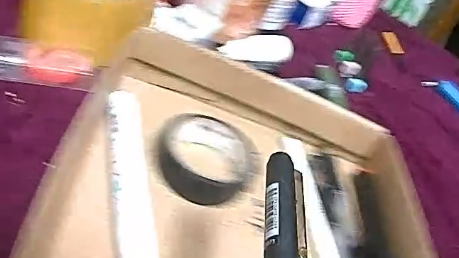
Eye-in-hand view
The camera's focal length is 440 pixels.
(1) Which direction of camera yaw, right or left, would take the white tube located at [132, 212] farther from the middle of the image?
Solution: right
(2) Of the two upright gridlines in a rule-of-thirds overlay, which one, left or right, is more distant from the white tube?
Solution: right
